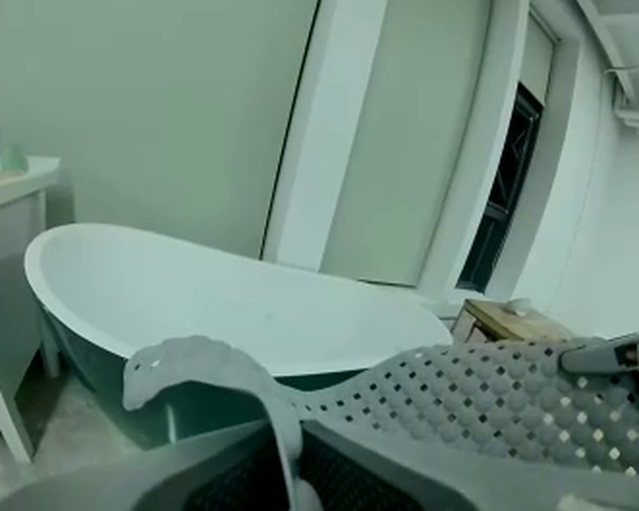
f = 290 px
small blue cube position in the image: small blue cube not found
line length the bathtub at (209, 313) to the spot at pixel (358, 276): 0.82m
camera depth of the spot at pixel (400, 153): 1.39m
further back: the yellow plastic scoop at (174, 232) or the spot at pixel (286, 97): yellow plastic scoop not visible
